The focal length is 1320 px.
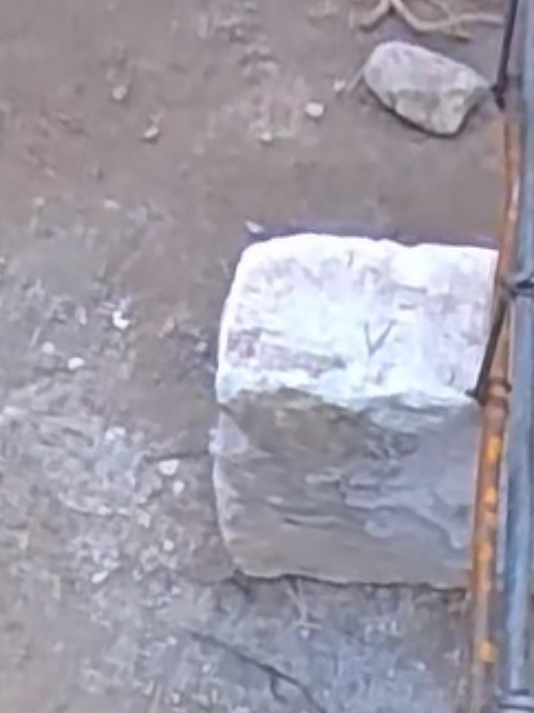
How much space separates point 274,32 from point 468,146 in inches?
8.54

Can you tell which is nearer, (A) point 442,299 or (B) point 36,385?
(A) point 442,299

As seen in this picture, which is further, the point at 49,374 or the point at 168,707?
the point at 49,374

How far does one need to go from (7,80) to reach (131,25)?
0.443 ft

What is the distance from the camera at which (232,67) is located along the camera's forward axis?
45.86 inches

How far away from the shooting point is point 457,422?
0.647 m

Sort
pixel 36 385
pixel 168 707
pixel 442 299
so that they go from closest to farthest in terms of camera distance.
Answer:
pixel 442 299 → pixel 168 707 → pixel 36 385

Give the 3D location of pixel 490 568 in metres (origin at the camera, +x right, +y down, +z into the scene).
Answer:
(0.096, 0.091, 0.557)

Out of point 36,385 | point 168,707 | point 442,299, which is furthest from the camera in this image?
point 36,385

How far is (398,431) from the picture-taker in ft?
2.166

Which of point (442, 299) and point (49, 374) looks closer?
point (442, 299)

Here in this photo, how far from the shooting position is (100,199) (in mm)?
1040

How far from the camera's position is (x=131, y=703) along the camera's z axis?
748mm

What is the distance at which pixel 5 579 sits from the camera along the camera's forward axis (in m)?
0.811

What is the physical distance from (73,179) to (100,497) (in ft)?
1.009

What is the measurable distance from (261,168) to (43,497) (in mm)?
354

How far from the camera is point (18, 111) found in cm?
110.6

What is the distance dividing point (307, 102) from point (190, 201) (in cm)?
14.7

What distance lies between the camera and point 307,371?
65.2cm

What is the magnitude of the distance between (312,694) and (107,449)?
0.221 meters

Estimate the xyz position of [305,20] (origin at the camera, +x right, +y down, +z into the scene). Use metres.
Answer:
(0.035, -0.285, 1.193)

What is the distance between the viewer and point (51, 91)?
44.23 inches

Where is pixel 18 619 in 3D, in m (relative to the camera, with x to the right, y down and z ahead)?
(-0.150, 0.158, 0.790)
